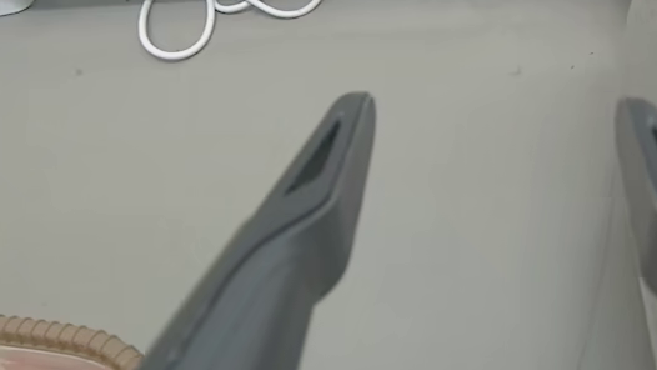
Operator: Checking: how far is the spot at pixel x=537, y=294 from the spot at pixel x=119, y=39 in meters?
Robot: 0.504 meters.
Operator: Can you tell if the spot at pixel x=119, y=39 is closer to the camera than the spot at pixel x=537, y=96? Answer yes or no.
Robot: No.
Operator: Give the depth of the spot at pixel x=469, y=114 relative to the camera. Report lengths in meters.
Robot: 0.539 meters.
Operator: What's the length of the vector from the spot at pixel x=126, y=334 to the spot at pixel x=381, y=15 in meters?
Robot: 0.367 meters.
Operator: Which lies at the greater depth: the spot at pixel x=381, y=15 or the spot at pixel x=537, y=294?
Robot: The spot at pixel x=381, y=15.
